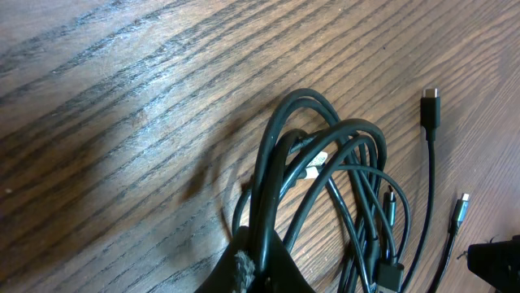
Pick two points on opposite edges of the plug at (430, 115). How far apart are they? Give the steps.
Actual span ≈ 4.0 cm
Opposite edges: (430, 89), (430, 140)
Span in pixels = 140 - 89 = 51 px
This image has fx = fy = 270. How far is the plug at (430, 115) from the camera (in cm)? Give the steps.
Distance from the camera = focal length · actual span / span in pixels = 270 · 4.0 / 51 = 21.2 cm
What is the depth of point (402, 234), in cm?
21.4
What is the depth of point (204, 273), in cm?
11.9
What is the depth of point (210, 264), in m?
0.121
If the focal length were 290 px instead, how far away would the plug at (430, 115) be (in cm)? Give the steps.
Distance from the camera = focal length · actual span / span in pixels = 290 · 4.0 / 51 = 22.7 cm
